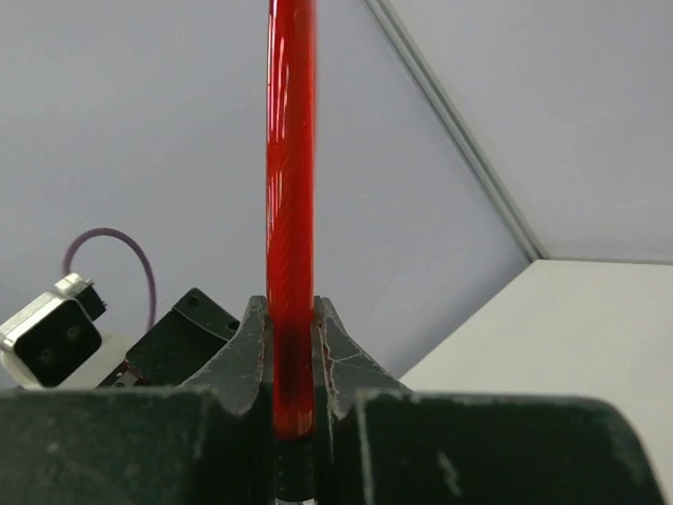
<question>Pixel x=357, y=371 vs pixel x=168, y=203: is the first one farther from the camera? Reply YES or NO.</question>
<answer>NO.</answer>
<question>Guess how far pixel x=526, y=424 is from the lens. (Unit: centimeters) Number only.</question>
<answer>3.4</answer>
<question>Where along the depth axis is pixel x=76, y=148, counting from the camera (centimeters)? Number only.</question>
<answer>71.2</answer>
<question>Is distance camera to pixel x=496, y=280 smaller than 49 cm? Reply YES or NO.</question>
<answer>NO.</answer>
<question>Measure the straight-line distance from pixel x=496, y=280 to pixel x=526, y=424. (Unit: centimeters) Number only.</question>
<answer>97.0</answer>
